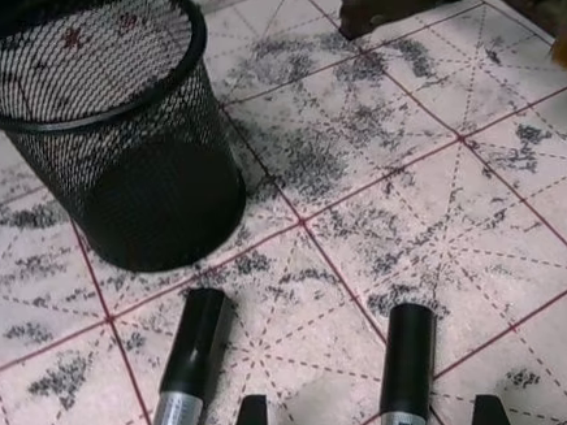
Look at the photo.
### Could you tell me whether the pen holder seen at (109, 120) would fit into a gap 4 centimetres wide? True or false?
false

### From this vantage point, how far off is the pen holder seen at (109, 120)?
0.166 metres

